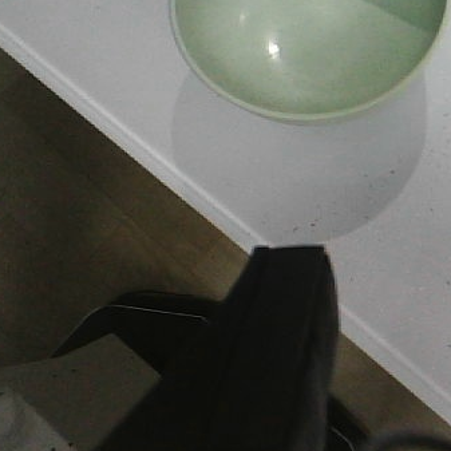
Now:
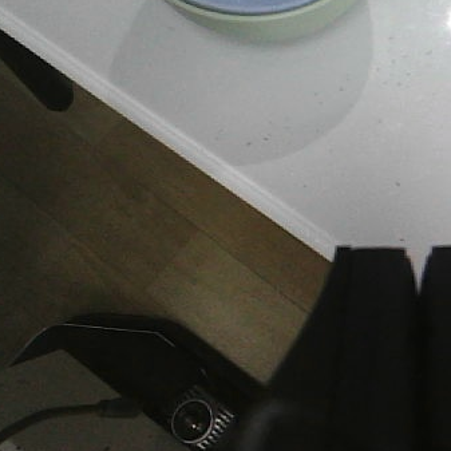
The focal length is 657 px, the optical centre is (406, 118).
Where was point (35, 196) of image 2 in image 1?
[88, 172]
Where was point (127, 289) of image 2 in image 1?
[175, 268]
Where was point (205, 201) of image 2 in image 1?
hidden
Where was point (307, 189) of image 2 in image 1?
[355, 281]
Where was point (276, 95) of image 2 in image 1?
[326, 177]
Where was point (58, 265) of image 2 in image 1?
[109, 241]
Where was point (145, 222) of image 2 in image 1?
hidden
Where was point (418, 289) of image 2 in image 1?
on the gripper
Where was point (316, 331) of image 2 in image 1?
on the gripper
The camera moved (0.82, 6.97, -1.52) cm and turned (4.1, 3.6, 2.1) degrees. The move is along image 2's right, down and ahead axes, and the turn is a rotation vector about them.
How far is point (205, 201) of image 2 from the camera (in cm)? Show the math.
Same point in image 1: hidden, so can't triangulate
Depth by eye ≈ 117.2 cm
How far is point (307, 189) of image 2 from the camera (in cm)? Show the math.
Same point in image 1: (355, 281)
Lens distortion: small
Without the rotation = (355, 281) rotated by (-4.1, -3.6, -2.1) degrees = (319, 336)
Shift in y = 336 - 189 = 147 px
Pixels from centre = 336 - 118 = 218 px
Depth = (focal length × move down - pixels from centre × move ahead) / shift = (657 × 6.97 - 218 × (-1.52)) / 147 = (4579.29 - (-331.36)) / 147 = 4910.65 / 147 = 33.4 cm
